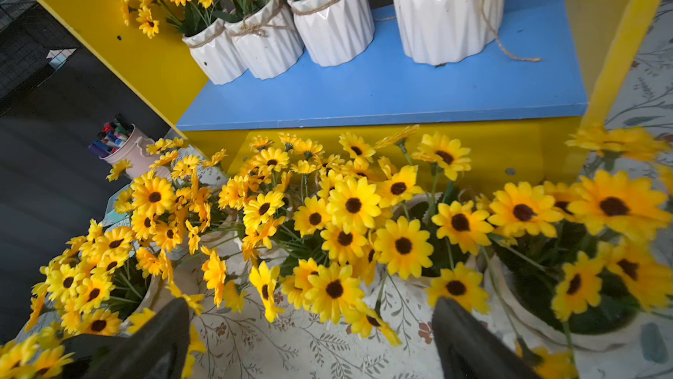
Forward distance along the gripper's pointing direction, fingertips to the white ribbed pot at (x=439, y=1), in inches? 7.5 inches
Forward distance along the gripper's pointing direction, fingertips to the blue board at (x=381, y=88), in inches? 8.7 inches
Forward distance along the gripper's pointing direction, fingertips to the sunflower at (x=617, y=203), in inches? 2.2 inches
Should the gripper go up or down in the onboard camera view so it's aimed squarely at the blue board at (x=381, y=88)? up
